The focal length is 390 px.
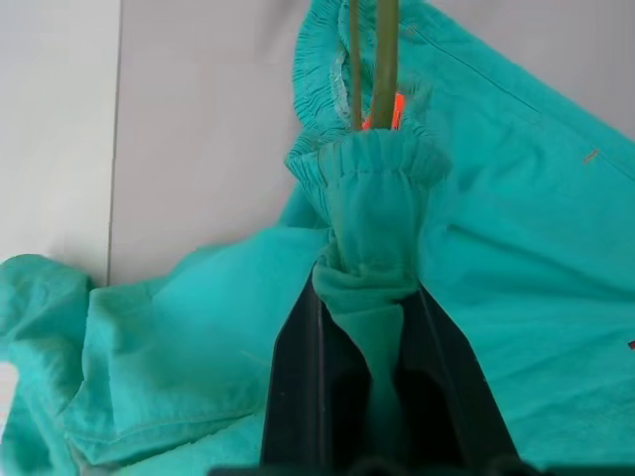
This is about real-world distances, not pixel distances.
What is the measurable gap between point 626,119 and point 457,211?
11.8 cm

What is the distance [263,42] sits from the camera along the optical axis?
276mm

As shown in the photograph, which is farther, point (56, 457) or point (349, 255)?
point (56, 457)

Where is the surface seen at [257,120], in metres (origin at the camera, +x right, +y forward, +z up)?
(-0.041, 0.263, 0.083)

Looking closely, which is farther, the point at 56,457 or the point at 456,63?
the point at 456,63

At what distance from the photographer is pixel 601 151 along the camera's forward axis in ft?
0.689

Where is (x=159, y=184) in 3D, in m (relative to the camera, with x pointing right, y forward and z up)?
(-0.109, 0.269, 0.040)

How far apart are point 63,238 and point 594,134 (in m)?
0.345

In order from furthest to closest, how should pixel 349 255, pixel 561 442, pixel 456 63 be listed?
1. pixel 456 63
2. pixel 561 442
3. pixel 349 255

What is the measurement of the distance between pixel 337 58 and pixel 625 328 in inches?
7.97

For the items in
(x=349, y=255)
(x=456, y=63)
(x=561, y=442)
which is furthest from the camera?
(x=456, y=63)

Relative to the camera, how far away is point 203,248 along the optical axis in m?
0.249

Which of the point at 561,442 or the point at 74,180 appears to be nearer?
the point at 561,442

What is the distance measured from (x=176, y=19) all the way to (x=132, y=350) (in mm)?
253

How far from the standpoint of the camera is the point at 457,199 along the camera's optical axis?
200mm

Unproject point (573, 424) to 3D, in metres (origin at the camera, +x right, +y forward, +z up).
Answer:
(0.123, 0.184, -0.087)

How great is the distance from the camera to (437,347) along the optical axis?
0.062 m

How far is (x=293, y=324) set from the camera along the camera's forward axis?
6.5cm

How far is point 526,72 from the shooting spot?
0.747 ft

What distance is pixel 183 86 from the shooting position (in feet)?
0.930

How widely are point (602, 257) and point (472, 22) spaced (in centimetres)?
16.5

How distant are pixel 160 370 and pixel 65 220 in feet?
0.540

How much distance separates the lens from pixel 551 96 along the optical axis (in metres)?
0.221
